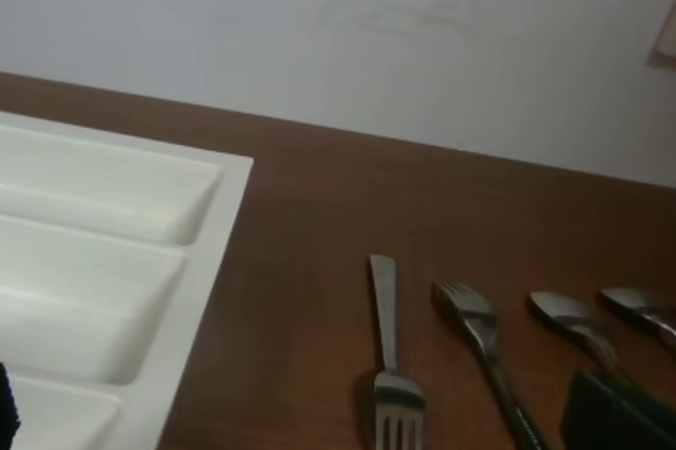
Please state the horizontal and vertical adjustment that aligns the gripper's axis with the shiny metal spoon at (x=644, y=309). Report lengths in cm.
right by 25.9 centimeters, down by 18.1 centimeters

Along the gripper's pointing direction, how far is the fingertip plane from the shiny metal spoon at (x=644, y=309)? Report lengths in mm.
266 millimeters

